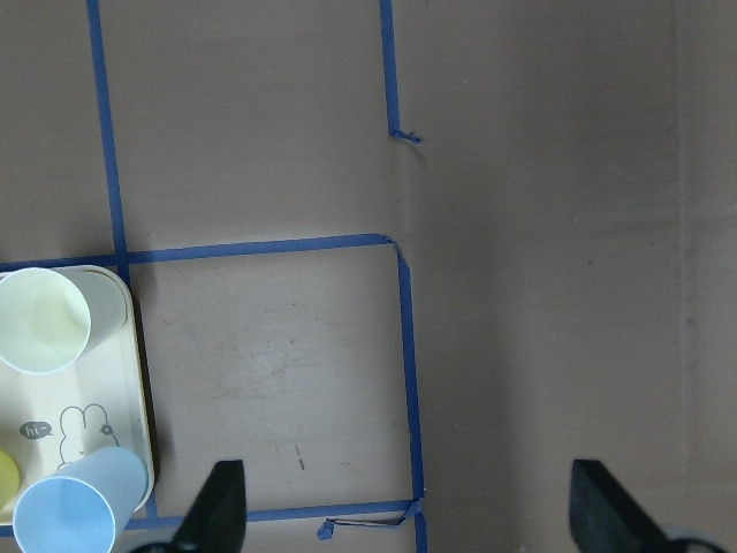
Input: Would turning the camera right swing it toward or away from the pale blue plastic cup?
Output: away from
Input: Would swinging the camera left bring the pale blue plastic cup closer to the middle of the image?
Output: yes
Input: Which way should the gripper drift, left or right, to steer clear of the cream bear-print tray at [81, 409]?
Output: right
